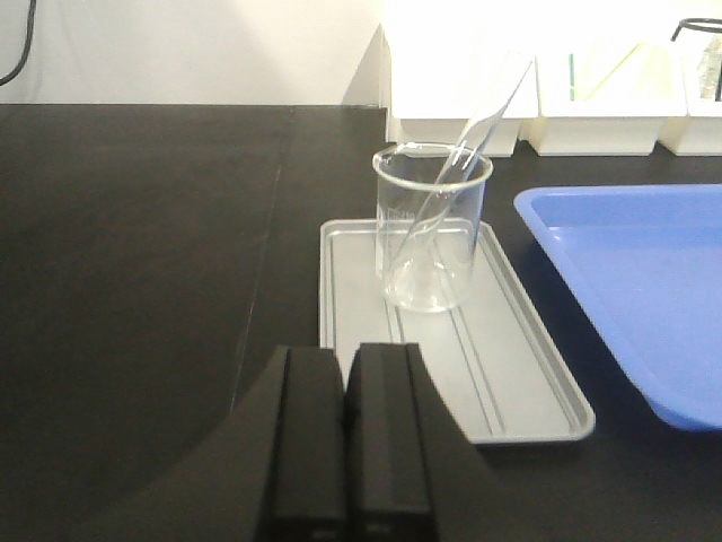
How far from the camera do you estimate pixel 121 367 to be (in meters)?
0.341

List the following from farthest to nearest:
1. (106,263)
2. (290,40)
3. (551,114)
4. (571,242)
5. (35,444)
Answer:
1. (290,40)
2. (551,114)
3. (571,242)
4. (106,263)
5. (35,444)

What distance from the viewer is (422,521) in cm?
7.0

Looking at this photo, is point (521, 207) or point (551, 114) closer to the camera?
point (521, 207)

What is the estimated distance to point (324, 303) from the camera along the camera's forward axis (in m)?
0.387

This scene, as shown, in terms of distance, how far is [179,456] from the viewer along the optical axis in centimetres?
28.6

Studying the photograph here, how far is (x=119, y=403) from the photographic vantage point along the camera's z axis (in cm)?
31.6

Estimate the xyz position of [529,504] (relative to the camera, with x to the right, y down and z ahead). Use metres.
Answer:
(0.084, 0.119, 0.266)

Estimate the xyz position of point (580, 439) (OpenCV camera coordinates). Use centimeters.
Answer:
(12.1, 10.0, 29.8)

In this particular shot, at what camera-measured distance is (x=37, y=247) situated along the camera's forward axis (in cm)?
45.9

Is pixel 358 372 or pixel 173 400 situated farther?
pixel 173 400

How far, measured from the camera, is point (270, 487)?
0.239ft

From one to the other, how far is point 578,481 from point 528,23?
655 millimetres

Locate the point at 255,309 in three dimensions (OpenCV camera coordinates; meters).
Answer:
(-0.067, 0.042, 0.390)

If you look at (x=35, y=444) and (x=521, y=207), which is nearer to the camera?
(x=35, y=444)

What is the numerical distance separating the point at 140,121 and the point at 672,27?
0.725m

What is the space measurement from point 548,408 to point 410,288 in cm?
11.4

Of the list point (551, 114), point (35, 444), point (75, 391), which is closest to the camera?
point (35, 444)

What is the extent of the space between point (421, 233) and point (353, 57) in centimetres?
49.8

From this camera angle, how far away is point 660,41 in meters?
0.637

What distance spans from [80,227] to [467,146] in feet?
1.108

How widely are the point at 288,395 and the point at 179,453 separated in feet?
0.725

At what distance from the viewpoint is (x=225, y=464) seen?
0.249 ft
